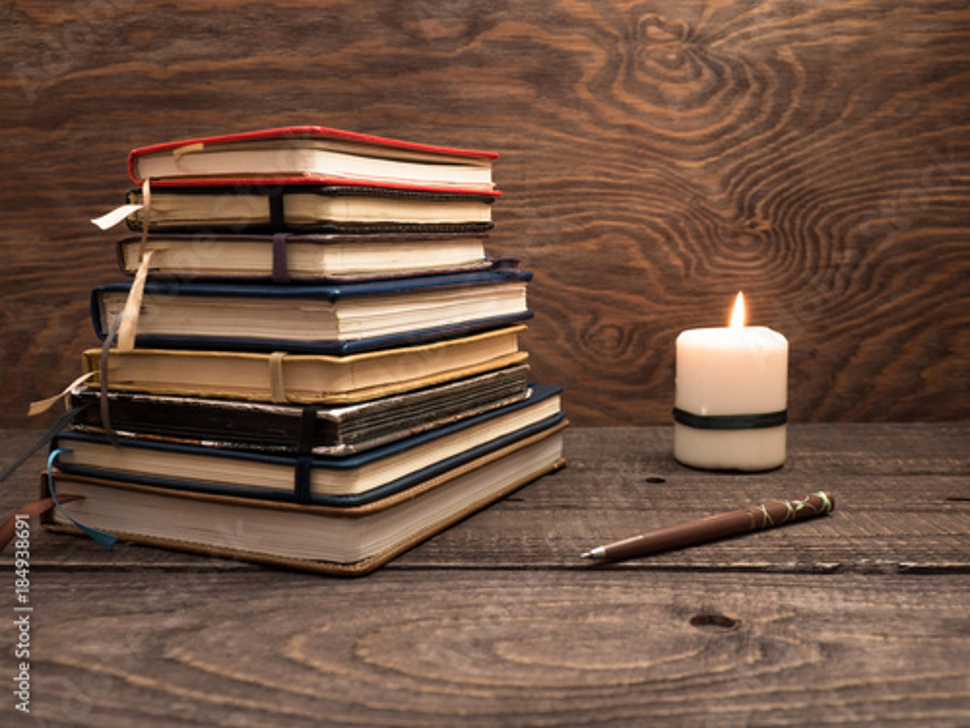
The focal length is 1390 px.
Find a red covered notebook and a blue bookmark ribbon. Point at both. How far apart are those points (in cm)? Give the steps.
Red covered notebook: at (315, 162), depth ≈ 65.1 cm
Blue bookmark ribbon: at (66, 515), depth ≈ 69.3 cm
Difference in the image plane ≈ 21.3 cm
Depth difference = 69.3 - 65.1 = 4.2 cm
Straight-line distance = √(difference in the image plane² + depth difference²) = √(21.3² + 4.2²) = 21.7 cm
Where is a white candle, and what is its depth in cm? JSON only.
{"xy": [732, 397], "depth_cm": 82.0}
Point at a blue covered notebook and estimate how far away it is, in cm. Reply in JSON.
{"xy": [311, 470], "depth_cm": 64.5}
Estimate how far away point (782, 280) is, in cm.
97.3
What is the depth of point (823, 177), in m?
0.962
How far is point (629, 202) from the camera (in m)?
0.968
